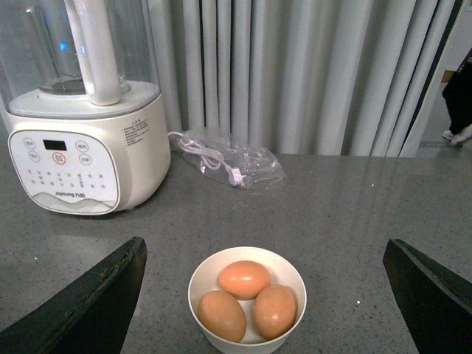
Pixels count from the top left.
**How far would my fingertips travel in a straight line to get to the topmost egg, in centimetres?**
22.8 cm.

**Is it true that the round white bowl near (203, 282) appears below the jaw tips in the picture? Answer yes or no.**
Yes.

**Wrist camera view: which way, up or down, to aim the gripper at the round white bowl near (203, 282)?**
Down.

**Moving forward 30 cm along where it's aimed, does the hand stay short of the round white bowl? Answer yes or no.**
No.

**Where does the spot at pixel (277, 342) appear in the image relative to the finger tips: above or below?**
Below.

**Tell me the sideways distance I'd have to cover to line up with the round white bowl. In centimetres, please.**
Left by 4.4 cm.

